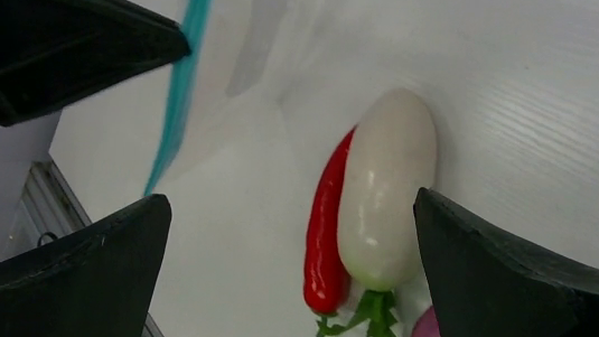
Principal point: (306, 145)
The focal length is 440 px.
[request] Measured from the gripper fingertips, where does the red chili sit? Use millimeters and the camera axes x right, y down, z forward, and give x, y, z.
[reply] [20, 72, 152]
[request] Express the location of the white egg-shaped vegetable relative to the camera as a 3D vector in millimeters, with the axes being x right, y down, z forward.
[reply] [51, 4, 263]
